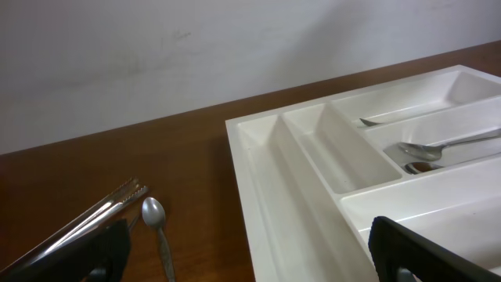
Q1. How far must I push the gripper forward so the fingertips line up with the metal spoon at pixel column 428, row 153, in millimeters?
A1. 235 mm forward.

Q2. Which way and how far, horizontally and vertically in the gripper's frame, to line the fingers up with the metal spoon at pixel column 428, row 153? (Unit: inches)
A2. It's 9.6 in to the right and 3.7 in down in the gripper's frame.

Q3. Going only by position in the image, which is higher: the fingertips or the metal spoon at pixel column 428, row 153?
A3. The metal spoon at pixel column 428, row 153 is higher in the image.

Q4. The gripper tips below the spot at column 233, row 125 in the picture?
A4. Yes.

